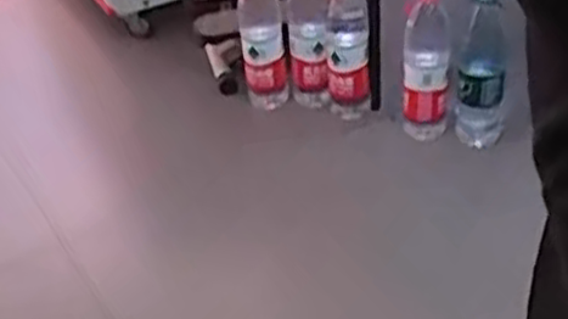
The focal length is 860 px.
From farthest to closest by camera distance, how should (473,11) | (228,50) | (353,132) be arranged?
(228,50)
(353,132)
(473,11)

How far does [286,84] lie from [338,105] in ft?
0.507

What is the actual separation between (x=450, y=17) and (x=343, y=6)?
222mm

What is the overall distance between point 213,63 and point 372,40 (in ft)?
1.347

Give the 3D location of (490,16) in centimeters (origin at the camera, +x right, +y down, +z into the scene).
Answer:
(38.4, -26.5, 158.7)

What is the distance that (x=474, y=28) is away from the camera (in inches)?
62.39

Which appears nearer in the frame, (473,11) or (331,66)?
(473,11)

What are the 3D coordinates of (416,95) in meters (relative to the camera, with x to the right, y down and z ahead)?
(0.259, -0.125, 1.677)

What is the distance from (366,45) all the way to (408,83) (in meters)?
0.126

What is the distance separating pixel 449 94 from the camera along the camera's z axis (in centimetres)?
168.2

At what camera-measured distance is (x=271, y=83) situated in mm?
1830

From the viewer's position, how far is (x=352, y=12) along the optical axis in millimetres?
1707

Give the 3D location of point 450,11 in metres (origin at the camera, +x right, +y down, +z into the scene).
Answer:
(0.308, -0.273, 1.582)

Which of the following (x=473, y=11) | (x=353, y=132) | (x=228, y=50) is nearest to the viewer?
(x=473, y=11)

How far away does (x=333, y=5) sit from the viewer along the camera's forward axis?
5.564 feet

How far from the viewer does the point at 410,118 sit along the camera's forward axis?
1691 millimetres

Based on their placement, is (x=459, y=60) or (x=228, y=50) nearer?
(x=459, y=60)

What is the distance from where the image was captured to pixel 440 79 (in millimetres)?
1650

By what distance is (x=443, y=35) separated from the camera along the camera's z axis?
1.597 metres

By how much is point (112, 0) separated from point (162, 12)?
0.128m

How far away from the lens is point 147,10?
83.75 inches

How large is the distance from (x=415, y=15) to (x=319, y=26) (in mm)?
212

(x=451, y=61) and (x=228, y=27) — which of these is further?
(x=228, y=27)
